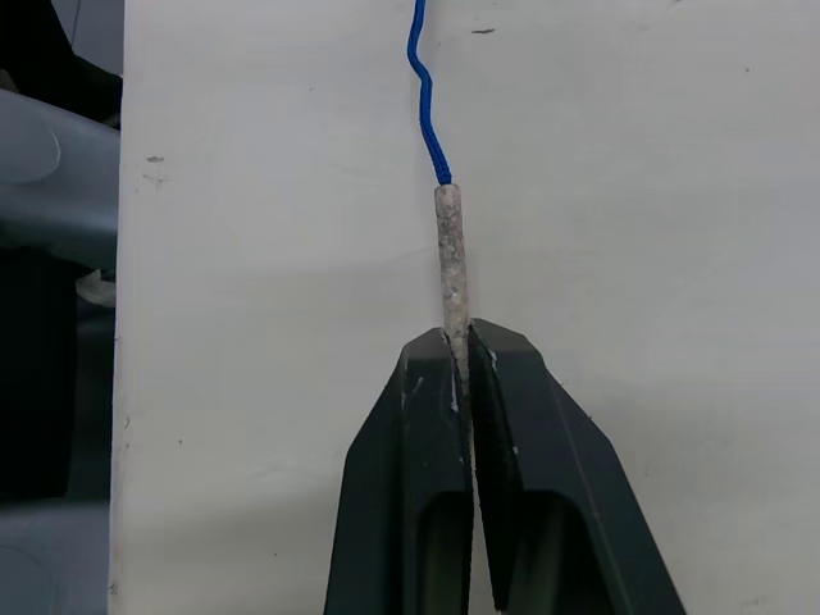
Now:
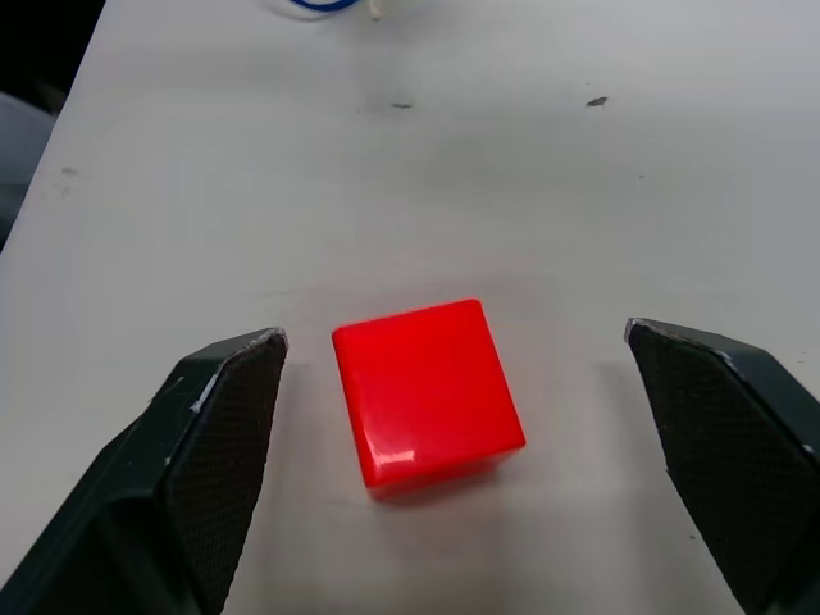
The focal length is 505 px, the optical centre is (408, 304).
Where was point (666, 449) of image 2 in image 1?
on the gripper
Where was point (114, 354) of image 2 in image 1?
[270, 341]
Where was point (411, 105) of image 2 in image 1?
[493, 29]
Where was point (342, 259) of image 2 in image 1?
[472, 205]
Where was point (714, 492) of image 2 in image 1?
on the gripper
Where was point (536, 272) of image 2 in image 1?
[669, 188]
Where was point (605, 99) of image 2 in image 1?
out of view
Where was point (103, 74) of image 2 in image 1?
[148, 43]
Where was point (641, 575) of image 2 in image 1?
out of view
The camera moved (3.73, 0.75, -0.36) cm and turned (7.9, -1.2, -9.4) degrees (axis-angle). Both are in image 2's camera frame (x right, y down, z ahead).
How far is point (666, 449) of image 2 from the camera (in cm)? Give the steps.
Match in image 1: it moves with the camera, so can't triangulate
Depth by eye ≈ 8.7 cm
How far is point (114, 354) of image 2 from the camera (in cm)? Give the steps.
Match in image 1: (270, 341)
Lens distortion: small
Without the rotation = (270, 341) rotated by (-7.9, 1.2, 9.4) degrees = (269, 389)
Disparity in x = 269 − 114 = 155 px
Pixels from centre = 269 − 408 = -139 px
Depth = (focal length × move right − pixels from centre × move ahead) / disparity = (505 × 3.73 − (-139) × (-0.36)) / 155 = (1883.65 − 50.04) / 155 = 1833.61 / 155 = 11.8 cm
